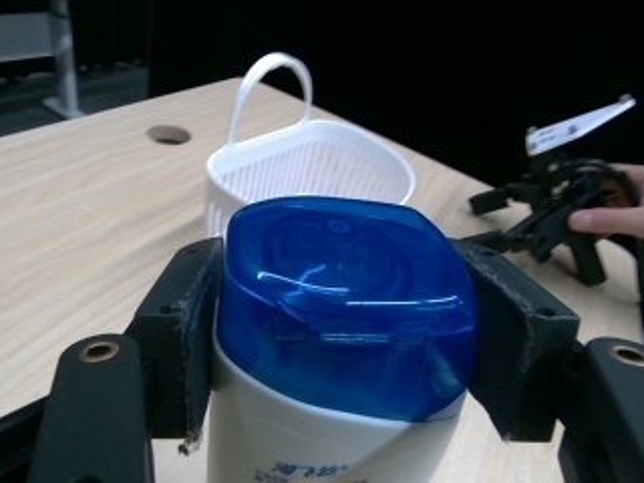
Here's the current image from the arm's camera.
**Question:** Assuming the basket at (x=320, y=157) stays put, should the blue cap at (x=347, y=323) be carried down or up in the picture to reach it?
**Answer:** Up

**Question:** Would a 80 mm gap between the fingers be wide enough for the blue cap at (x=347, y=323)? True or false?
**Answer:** True

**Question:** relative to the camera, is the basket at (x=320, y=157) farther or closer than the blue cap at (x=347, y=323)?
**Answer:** Farther

